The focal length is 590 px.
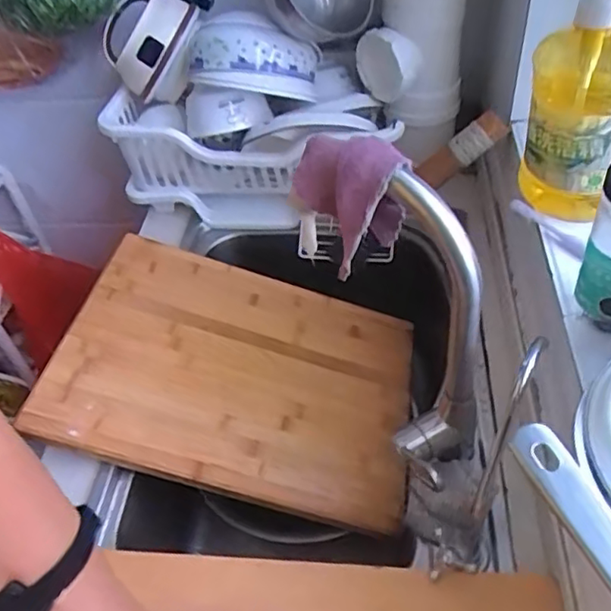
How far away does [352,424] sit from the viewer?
0.772 metres

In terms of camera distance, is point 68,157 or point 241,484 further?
point 68,157

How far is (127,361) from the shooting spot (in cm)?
74.2

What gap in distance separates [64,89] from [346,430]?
844 mm

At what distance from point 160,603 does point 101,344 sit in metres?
0.313

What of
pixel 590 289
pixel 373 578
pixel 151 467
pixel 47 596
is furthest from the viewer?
pixel 151 467

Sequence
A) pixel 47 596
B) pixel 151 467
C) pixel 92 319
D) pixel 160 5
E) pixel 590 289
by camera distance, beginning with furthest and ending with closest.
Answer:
pixel 160 5, pixel 92 319, pixel 151 467, pixel 590 289, pixel 47 596

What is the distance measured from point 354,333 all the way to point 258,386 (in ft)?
0.566

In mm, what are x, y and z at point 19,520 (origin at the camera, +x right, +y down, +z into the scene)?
(-176, 131, 380)

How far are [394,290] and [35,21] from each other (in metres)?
0.668

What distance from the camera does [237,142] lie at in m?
0.849

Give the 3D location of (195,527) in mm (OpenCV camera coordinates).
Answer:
(-143, 287, 799)

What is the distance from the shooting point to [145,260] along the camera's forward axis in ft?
2.770

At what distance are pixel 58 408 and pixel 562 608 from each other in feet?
1.764

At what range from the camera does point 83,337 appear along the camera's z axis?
0.740 m

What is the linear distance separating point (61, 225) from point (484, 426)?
101.8 centimetres

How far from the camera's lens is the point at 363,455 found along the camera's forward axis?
75.0 cm

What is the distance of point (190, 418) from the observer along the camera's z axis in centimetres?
71.6

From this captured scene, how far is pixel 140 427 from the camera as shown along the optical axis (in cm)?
69.0

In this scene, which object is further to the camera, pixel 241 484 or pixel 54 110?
pixel 54 110

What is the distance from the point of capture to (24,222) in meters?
1.325

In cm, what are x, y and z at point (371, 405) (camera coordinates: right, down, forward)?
(8.9, 13.2, 80.1)

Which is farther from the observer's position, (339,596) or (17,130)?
(17,130)
